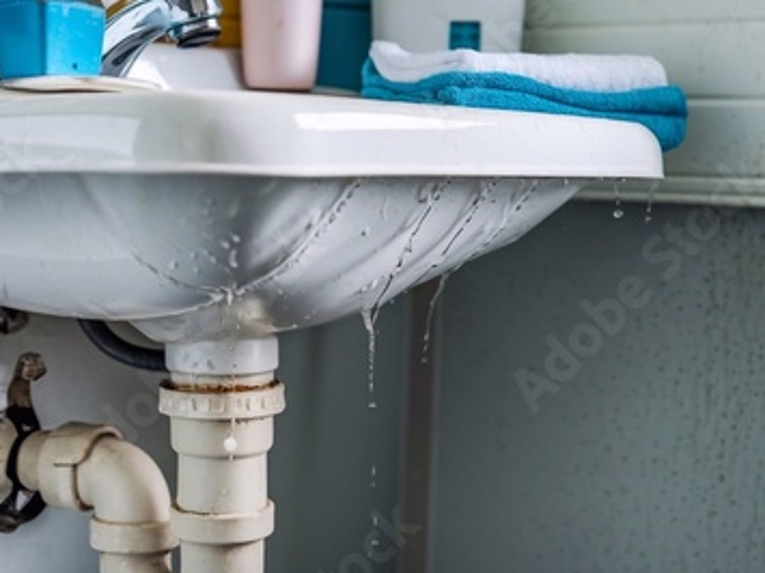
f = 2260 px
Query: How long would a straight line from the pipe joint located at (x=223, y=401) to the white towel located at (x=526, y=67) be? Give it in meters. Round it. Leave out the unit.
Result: 0.3
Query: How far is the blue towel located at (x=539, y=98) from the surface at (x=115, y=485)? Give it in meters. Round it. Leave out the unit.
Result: 0.3
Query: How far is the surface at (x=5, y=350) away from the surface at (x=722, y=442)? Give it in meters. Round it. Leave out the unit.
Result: 0.5
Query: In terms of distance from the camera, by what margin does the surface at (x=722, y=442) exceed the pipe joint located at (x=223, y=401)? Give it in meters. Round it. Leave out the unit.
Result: 0.3
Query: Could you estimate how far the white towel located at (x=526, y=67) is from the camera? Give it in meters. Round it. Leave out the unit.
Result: 1.3
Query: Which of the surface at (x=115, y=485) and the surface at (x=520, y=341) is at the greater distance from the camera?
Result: surface at (x=520, y=341)
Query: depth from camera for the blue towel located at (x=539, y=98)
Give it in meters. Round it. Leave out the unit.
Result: 1.3
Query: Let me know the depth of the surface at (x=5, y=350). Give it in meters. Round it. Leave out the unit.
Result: 1.3
